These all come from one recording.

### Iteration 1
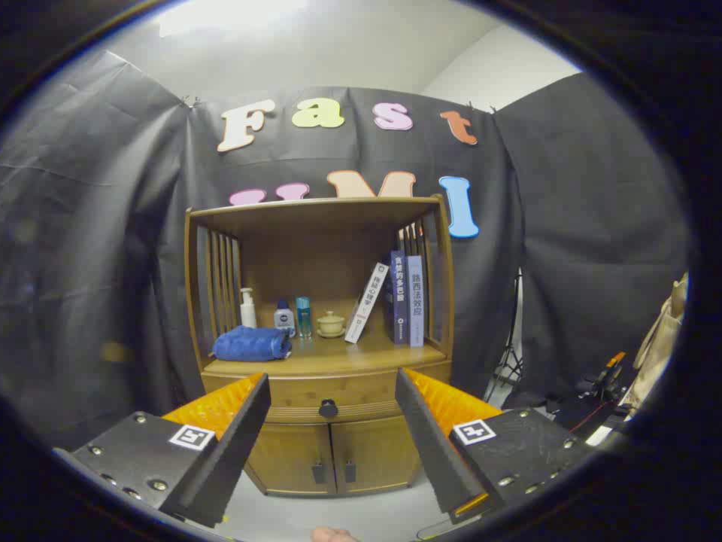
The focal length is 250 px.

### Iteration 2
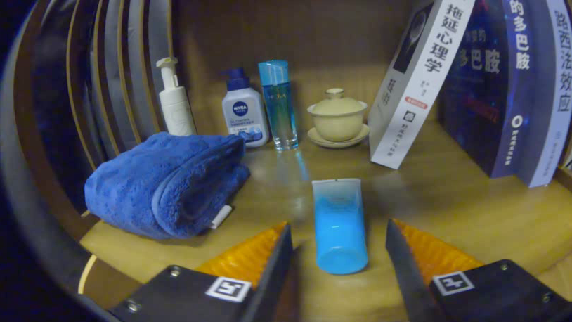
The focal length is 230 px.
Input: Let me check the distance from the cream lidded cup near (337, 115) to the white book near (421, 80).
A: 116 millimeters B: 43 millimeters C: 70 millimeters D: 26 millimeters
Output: A
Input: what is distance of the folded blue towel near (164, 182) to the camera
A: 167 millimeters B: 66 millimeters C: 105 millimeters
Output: A
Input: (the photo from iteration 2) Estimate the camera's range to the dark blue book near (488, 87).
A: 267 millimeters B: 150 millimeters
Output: B
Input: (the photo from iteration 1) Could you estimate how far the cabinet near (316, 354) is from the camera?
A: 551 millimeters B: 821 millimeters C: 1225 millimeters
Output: A
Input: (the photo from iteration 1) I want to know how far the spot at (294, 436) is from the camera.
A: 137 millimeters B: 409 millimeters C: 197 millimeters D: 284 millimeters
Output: B
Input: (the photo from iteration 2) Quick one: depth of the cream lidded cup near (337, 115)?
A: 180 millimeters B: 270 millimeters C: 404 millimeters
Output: B
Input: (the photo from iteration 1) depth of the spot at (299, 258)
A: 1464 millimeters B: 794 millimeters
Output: B
